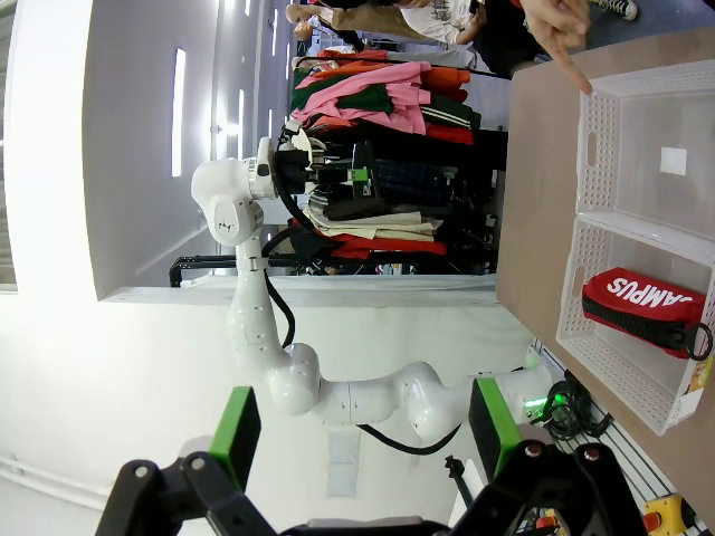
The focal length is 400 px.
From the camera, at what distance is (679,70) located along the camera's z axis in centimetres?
31.1

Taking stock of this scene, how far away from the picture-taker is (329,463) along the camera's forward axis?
1982 millimetres

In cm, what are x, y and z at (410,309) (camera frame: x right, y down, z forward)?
(26.0, 18.4, 201.7)

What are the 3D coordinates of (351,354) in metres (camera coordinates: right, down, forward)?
(-0.037, 0.413, 2.032)

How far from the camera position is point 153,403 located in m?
2.022

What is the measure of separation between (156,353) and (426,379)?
5.242 feet

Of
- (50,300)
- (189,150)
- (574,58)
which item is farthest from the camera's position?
(189,150)

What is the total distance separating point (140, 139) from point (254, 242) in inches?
84.49

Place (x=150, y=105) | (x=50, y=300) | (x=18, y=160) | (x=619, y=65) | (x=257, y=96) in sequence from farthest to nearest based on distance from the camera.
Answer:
(x=257, y=96) → (x=150, y=105) → (x=50, y=300) → (x=18, y=160) → (x=619, y=65)

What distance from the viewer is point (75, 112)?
1.602 meters

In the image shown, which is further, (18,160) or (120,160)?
(120,160)

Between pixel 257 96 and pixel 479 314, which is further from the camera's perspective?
pixel 257 96

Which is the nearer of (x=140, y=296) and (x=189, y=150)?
(x=140, y=296)

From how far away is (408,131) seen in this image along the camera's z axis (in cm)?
171.7

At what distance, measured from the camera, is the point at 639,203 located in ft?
1.621

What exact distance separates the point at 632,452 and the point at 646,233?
19.08 inches

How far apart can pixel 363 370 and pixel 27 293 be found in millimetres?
2022

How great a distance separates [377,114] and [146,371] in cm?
177.4

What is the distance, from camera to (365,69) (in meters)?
1.702

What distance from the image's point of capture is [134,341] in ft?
6.326

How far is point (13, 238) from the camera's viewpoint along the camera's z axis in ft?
5.607

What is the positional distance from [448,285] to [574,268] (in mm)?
1783

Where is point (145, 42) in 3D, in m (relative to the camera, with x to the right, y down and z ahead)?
(-1.438, -1.556, 2.158)
